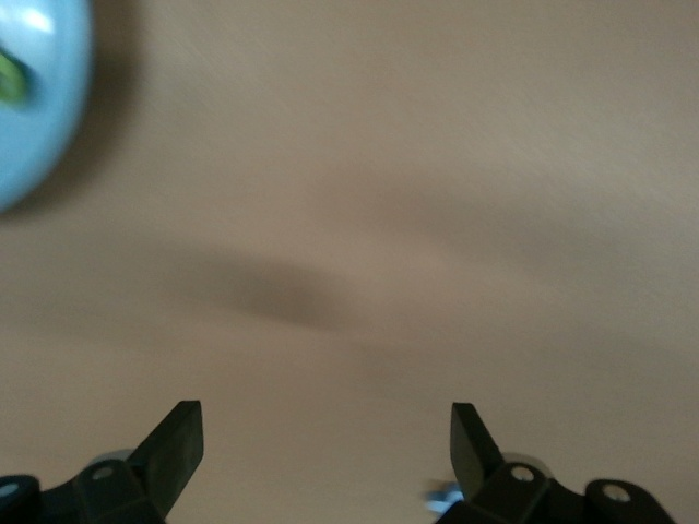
Centering the tool tip on the blue plate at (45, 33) calls for a sideways translation of 12.6 centimeters left.
In this image, the depth of the blue plate is roughly 18.7 centimeters.
For the jaws to point directly at the blue plate, the camera frame direction is up.
